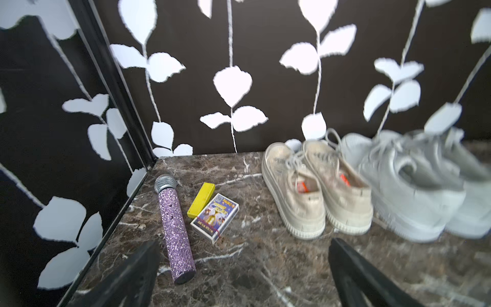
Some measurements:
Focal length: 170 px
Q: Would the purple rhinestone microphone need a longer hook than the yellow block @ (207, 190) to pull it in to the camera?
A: no
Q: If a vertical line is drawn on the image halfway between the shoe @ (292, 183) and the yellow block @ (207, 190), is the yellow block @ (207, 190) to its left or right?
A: left
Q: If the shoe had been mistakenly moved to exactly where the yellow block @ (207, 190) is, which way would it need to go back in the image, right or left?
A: right
